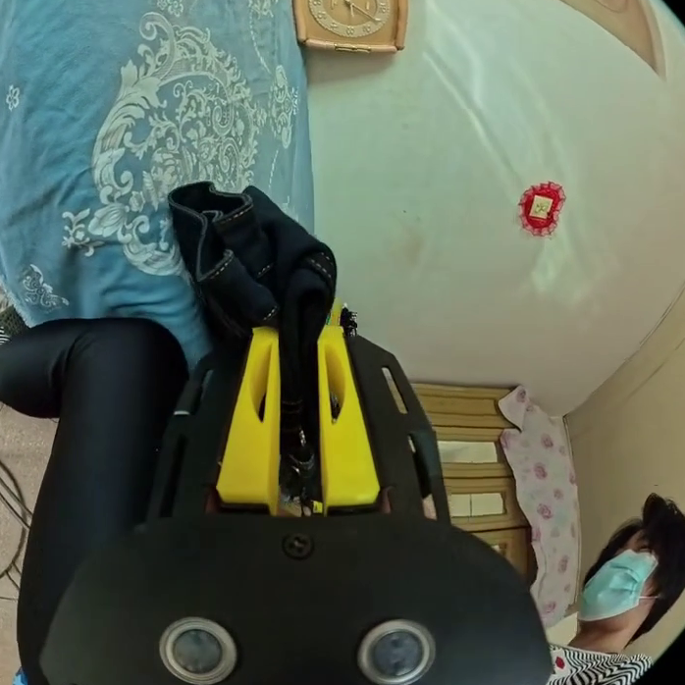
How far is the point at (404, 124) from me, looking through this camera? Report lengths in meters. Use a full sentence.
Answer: From the lens, the point at (404, 124) is about 1.2 metres away.
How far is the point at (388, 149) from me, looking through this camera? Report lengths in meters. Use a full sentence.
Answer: From the lens, the point at (388, 149) is about 1.3 metres away.
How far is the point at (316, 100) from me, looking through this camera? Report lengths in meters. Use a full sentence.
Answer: From the lens, the point at (316, 100) is about 1.1 metres away.
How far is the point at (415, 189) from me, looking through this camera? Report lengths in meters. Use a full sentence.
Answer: From the lens, the point at (415, 189) is about 1.5 metres away.
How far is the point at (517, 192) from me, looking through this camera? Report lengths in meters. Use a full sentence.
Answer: From the lens, the point at (517, 192) is about 1.4 metres away.
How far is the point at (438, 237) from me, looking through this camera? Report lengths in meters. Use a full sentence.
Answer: From the lens, the point at (438, 237) is about 1.7 metres away.
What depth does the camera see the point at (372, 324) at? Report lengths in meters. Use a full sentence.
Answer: As far as I can tell, the point at (372, 324) is 2.3 metres from the camera.
